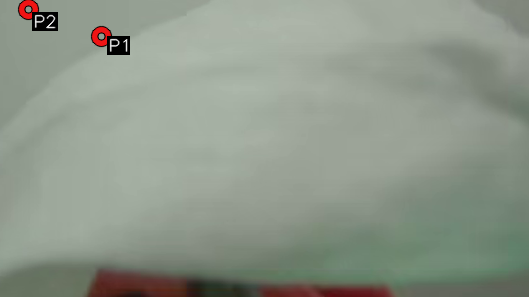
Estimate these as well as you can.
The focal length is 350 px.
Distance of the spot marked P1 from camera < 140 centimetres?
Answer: yes
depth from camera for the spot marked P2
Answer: 55.2 centimetres
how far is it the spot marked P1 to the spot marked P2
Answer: 14.0 centimetres
